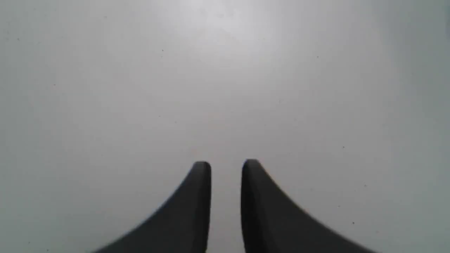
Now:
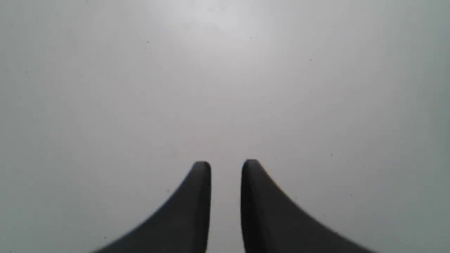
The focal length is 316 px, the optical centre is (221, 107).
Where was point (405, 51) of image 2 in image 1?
[411, 40]
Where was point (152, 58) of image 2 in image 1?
[167, 63]
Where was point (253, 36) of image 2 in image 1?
[260, 36]
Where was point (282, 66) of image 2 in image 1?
[290, 63]
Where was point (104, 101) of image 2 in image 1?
[125, 106]
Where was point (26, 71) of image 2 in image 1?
[54, 82]
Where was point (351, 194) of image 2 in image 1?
[366, 183]
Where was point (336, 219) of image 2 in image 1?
[352, 207]
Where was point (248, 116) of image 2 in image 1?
[260, 112]
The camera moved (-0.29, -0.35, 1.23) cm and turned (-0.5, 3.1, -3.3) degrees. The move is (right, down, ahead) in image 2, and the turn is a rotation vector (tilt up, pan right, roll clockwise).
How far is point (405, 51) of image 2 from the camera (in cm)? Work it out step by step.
Same point in image 1: (411, 40)
Lens distortion: small
Without the rotation = (411, 40) rotated by (0.5, -3.1, 3.3) degrees = (392, 49)
Disparity in x = 392 − 405 = -13 px
Pixels from centre = 392 − 221 = 171 px
Depth = (focal length × move right − pixels from centre × move ahead) ÷ disparity = (316 × (-0.29) − 171 × 1.23) ÷ (-13) = (-91.64 − 210.33) ÷ (-13) = -301.97 ÷ (-13) = 23.2 cm
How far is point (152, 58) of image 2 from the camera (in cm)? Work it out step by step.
Same point in image 1: (167, 63)
Lens distortion: small
Without the rotation = (167, 63) rotated by (0.5, -3.1, 3.3) degrees = (152, 56)
Disparity in y = 56 − 58 = -2 px, too small to triangulate
Estimated depth ≈ 22.0 cm
